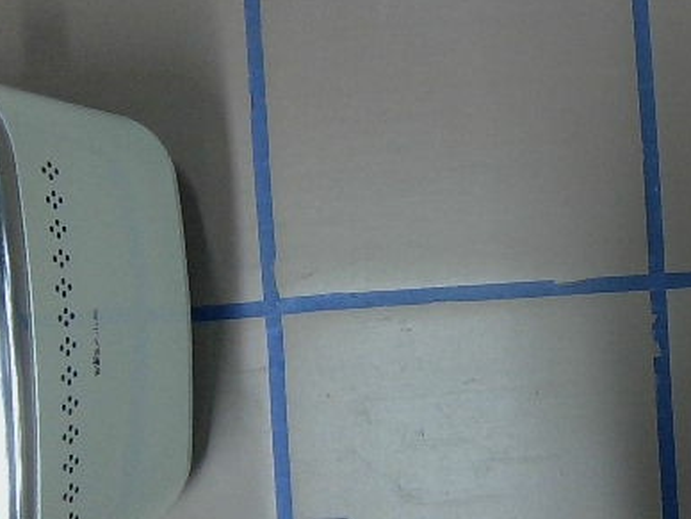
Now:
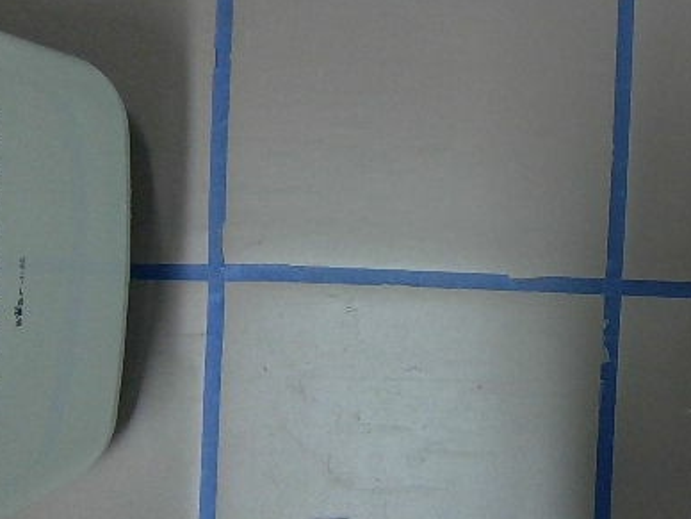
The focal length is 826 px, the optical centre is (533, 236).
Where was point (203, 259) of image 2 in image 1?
[259, 296]
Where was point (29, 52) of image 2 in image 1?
[80, 116]
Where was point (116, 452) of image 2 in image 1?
[194, 489]
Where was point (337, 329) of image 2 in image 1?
[393, 350]
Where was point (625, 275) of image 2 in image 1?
[668, 269]
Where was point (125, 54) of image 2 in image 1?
[166, 108]
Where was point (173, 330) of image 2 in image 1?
[237, 367]
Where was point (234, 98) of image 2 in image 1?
[272, 139]
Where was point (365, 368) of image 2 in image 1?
[424, 385]
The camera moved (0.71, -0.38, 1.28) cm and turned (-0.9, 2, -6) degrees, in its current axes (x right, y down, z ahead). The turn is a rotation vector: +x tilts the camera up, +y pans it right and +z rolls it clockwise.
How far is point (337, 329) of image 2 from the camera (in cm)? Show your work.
Same point in image 1: (393, 350)
Lens distortion: small
Without the rotation = (393, 350) rotated by (0.9, -2, 6) degrees = (353, 321)
Shift in x = 353 - 337 = 16 px
Pixels from centre = 353 - 533 = -180 px
Depth = (focal length · move right - pixels from centre · move ahead) / shift = (826 · 0.71 - (-180) · 1.28) / 16 = (586.46 - (-230.4)) / 16 = 816.86 / 16 = 51.1 cm
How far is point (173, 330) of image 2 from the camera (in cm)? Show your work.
Same point in image 1: (237, 367)
Lens distortion: small
Without the rotation = (237, 367) rotated by (0.9, -2, 6) degrees = (193, 322)
Shift in x = 193 - 173 = 20 px
Pixels from centre = 193 - 533 = -340 px
Depth = (focal length · move right - pixels from centre · move ahead) / shift = (826 · 0.71 - (-340) · 1.28) / 20 = (586.46 - (-435.2)) / 20 = 1021.66 / 20 = 51.1 cm
